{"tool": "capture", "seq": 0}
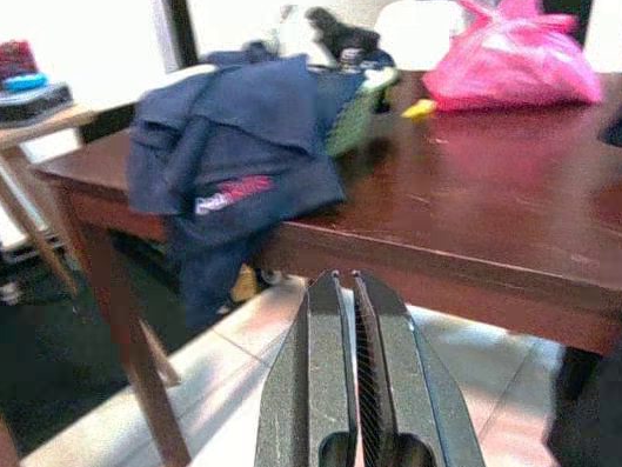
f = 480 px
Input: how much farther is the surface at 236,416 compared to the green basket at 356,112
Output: Around 63.7 cm, I think.
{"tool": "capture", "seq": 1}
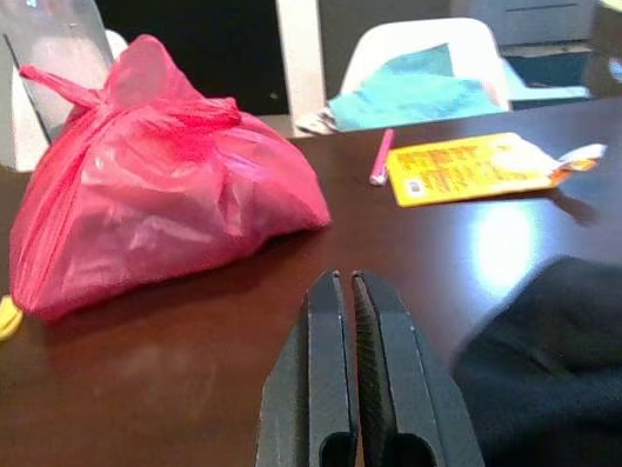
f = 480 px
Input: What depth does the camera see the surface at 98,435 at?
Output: Estimated at 23.2 cm.
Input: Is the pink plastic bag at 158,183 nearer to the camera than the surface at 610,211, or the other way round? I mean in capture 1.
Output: The pink plastic bag at 158,183, it seems.
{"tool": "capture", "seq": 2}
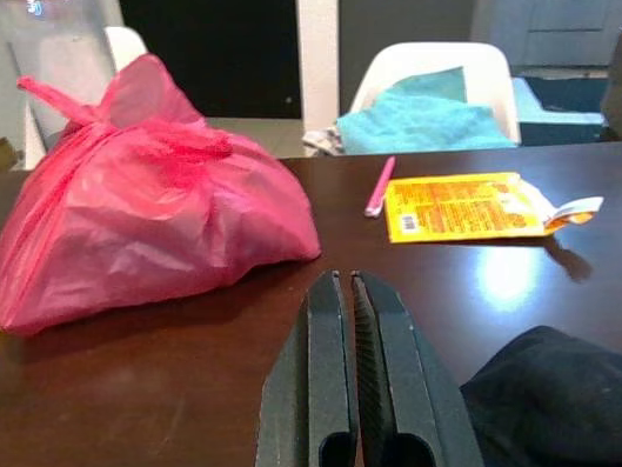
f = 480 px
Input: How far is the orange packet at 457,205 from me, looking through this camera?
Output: Approximately 41.4 cm.
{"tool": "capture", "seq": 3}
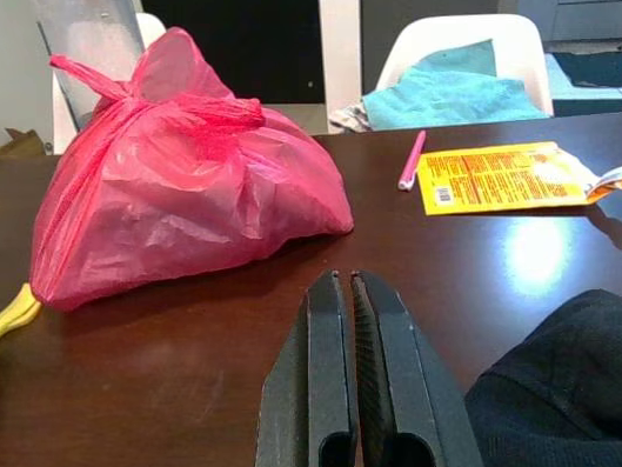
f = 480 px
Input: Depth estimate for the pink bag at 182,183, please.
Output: Roughly 27.6 cm.
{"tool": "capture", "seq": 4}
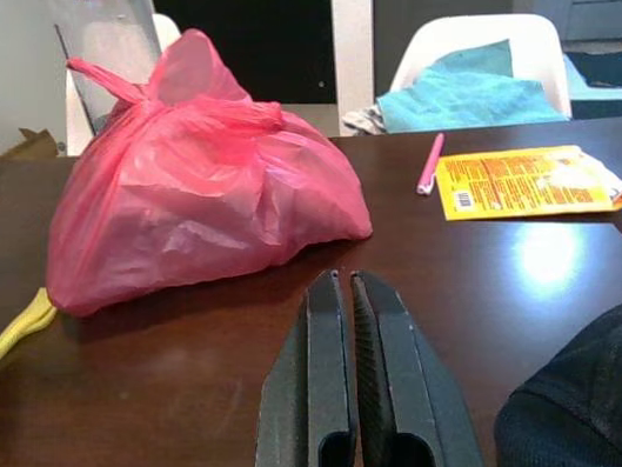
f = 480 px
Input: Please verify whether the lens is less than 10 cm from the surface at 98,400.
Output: No.
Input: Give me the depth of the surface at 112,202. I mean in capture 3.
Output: The surface at 112,202 sits about 27.2 cm away.
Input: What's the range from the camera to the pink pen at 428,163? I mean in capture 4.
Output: Somewhere near 43.5 cm.
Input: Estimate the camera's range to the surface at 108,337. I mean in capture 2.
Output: About 30.6 cm from the camera.
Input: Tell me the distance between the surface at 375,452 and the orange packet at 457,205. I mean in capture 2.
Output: About 36.6 cm, straight-line.
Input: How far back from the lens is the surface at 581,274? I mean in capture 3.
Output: I'd say 29.7 cm.
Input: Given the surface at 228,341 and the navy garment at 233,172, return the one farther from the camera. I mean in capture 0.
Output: The surface at 228,341, by depth.
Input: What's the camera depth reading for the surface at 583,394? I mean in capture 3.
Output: It's about 18.4 cm away.
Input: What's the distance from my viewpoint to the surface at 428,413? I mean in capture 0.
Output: That's 7.0 cm.
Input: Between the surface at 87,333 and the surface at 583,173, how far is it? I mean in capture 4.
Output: The distance is about 39.3 cm.
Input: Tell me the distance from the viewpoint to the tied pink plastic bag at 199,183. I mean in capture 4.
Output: Roughly 27.5 cm from the viewpoint.
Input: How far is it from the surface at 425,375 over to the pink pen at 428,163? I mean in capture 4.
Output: Just about 38.0 cm.
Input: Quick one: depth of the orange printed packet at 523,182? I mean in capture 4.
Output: It's 39.0 cm away.
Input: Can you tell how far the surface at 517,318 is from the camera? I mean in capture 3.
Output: About 27.3 cm.
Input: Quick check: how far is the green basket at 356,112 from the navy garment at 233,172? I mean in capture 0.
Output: 17.2 cm or so.
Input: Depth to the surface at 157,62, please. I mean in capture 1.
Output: About 33.1 cm.
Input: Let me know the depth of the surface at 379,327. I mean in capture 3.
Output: Roughly 8.5 cm.
